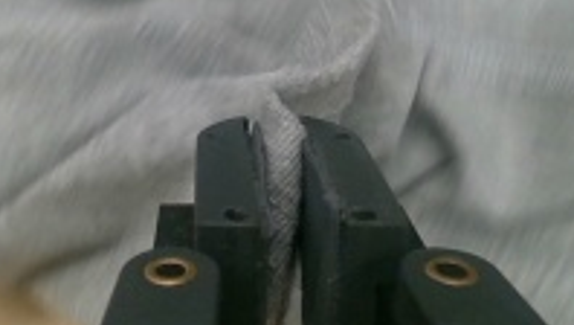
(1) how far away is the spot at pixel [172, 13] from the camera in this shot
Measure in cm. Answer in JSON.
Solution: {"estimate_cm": 17.4}
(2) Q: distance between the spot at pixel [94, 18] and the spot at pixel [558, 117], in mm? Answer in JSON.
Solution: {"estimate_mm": 120}
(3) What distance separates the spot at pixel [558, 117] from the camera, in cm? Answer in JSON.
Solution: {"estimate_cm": 16.8}
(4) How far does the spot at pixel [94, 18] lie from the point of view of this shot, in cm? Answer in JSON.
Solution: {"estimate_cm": 15.3}
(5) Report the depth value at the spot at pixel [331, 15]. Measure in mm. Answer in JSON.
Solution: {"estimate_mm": 179}
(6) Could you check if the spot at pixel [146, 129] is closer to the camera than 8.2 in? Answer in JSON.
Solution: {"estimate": true}
